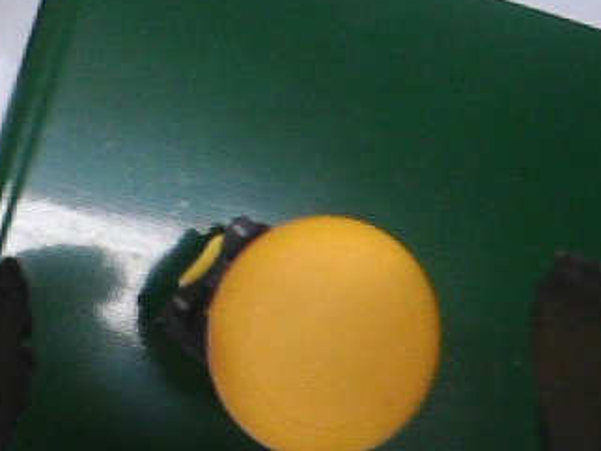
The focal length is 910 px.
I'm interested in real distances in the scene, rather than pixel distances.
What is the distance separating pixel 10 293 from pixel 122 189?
0.329ft

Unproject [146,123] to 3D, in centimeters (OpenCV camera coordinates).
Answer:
(-3.7, -2.4, 21.8)

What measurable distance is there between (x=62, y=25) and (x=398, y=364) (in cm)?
11.8

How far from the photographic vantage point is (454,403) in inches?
9.14

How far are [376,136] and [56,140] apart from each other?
0.078 meters

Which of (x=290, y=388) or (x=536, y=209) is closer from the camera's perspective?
(x=290, y=388)

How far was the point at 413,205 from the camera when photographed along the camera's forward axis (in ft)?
0.764

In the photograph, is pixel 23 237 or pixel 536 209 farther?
pixel 536 209

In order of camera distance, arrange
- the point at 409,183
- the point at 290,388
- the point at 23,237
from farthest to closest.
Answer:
the point at 409,183, the point at 23,237, the point at 290,388

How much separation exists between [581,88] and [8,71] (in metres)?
0.167

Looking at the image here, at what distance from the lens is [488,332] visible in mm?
236

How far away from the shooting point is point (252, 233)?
203 millimetres

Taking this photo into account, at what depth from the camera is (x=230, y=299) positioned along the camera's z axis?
154mm

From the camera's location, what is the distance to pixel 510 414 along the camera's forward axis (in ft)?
0.773

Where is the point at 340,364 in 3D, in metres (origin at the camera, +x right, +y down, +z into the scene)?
(0.006, 0.022, 0.153)

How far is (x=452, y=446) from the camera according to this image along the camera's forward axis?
0.231 meters

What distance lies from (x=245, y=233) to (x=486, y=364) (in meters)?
0.073

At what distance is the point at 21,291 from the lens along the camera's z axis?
4.78 inches

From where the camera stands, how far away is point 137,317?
0.705 ft

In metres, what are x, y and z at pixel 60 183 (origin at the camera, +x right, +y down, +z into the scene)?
(-0.056, -0.010, 0.212)

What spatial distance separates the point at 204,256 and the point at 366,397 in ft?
0.230

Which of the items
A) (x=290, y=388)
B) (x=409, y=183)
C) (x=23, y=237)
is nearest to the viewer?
(x=290, y=388)

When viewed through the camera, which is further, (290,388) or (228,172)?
(228,172)
